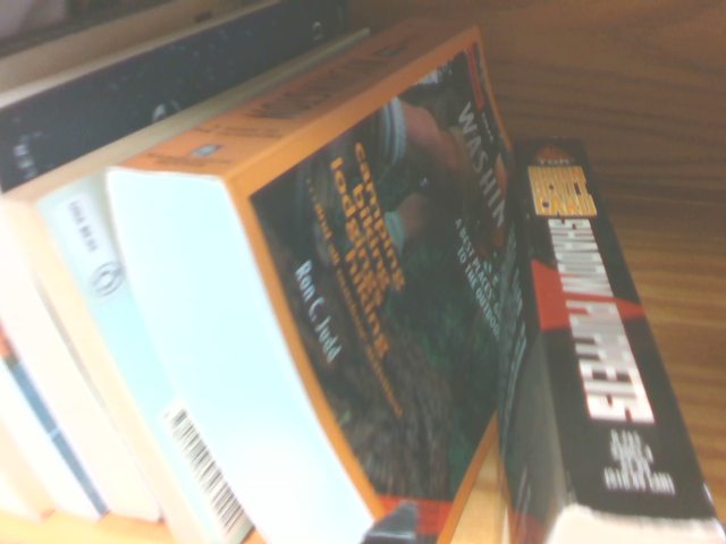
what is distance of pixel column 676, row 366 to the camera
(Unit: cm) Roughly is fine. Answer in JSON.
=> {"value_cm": 29}
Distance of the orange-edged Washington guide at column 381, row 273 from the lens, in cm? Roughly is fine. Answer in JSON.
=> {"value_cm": 22}
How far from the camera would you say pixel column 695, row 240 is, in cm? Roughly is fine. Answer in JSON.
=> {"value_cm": 38}
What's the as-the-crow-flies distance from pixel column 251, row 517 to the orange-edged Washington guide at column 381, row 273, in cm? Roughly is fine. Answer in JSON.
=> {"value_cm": 9}
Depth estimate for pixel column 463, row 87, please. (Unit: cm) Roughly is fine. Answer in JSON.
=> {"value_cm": 31}
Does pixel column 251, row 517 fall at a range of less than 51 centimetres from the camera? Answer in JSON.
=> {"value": true}
